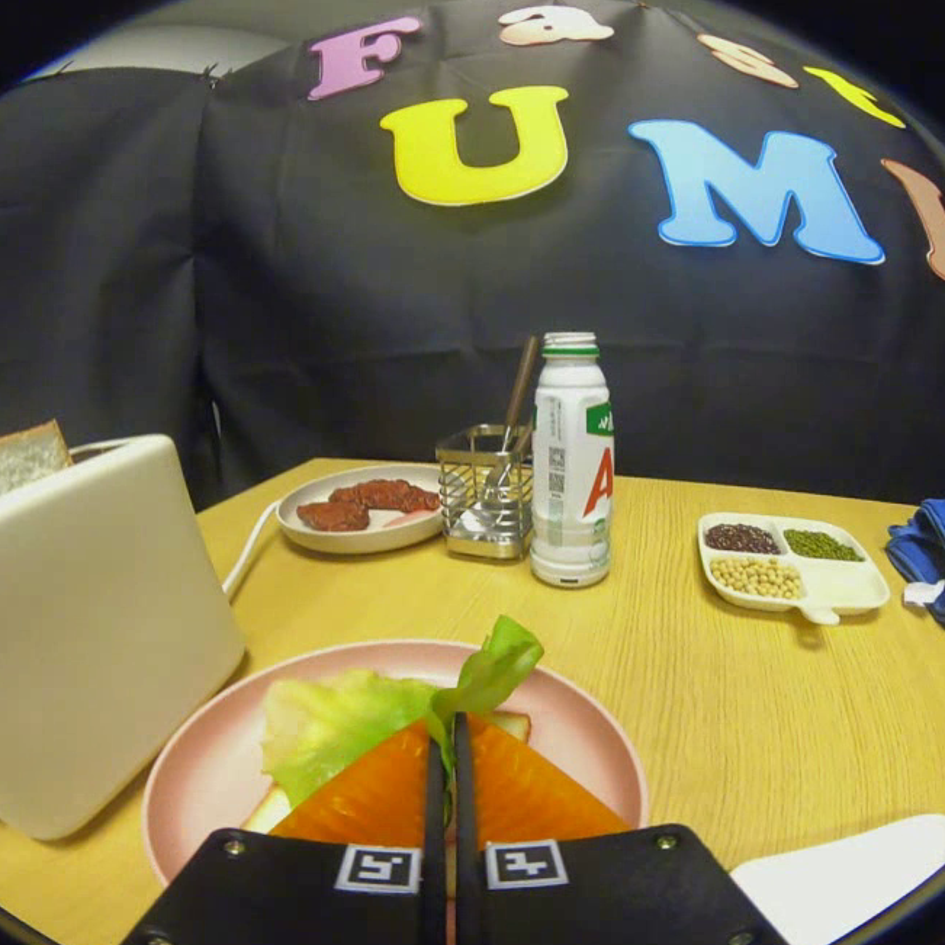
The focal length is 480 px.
compared to the bottle, the pink plate at (208,784) is more to the left in this shot.
If the toaster were picked up and set down at the bottle, it would have traveled across the image to the right.
Sliding the bottle over to the pink plate at (208,784) would move it in the image in this vertical direction: down.
With the toaster as reference, camera depth of the bottle: farther.
